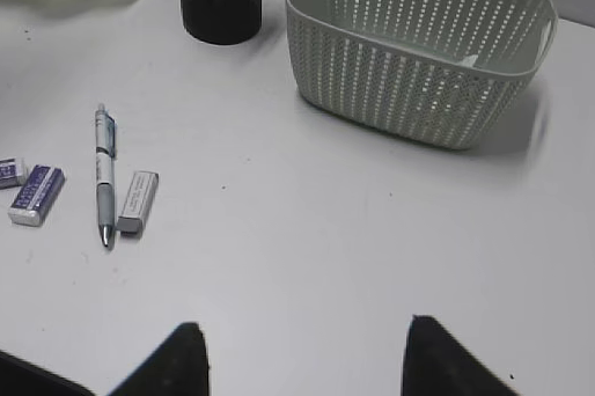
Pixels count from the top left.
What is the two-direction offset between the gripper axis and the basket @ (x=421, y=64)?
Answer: Right 8.7 cm, then up 2.2 cm.
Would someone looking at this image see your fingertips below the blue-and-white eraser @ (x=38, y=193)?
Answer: Yes.
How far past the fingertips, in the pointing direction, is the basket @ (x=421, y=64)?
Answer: 32.4 cm.
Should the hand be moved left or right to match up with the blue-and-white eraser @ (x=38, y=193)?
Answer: Left.
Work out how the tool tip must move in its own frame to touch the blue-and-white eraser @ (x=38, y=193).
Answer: Left 18.4 cm, then down 6.0 cm, then forward 28.4 cm.
